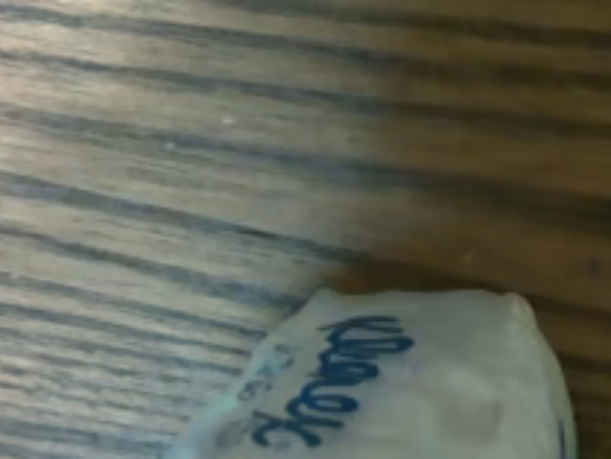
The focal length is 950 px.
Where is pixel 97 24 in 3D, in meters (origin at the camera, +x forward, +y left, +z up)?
(0.098, 0.020, 0.020)

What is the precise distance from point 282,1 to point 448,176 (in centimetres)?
2.3

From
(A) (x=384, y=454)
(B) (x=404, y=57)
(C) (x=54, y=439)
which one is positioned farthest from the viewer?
(C) (x=54, y=439)

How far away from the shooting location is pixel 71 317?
0.355 feet

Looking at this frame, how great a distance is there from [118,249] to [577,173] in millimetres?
48

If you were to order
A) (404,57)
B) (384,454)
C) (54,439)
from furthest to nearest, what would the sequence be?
(54,439)
(404,57)
(384,454)

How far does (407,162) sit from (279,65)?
15 millimetres

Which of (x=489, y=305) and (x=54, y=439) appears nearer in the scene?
(x=489, y=305)

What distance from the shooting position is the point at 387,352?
82 millimetres

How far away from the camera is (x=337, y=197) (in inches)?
3.72

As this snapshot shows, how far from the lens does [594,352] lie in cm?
9.0

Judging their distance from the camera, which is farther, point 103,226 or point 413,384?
point 103,226

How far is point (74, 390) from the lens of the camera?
0.362 ft

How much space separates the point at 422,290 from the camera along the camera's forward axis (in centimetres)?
9.4

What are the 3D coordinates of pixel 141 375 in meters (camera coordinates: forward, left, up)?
(0.107, 0.017, -0.016)

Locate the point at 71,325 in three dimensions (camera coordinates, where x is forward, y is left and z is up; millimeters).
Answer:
(108, 25, -11)

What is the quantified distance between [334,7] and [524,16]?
0.018 metres

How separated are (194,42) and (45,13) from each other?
0.016 m

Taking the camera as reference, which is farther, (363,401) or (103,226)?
(103,226)

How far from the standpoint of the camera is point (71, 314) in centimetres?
10.8

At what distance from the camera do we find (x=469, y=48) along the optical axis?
0.285 feet

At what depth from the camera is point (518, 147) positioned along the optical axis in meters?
0.088

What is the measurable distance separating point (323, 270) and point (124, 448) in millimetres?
33
